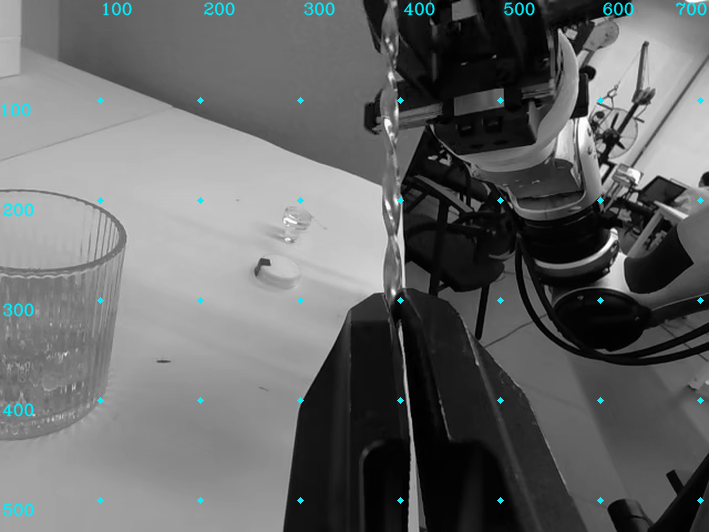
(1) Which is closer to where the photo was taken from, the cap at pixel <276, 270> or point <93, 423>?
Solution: Point <93, 423>
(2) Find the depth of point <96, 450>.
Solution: Roughly 0.208 m
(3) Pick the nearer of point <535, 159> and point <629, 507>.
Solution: Point <535, 159>
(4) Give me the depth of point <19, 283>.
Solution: Roughly 0.168 m
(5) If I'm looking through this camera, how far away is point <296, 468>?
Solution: Roughly 0.060 m
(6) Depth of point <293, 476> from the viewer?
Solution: Roughly 0.060 m
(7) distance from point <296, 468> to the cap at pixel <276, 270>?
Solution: Roughly 0.329 m
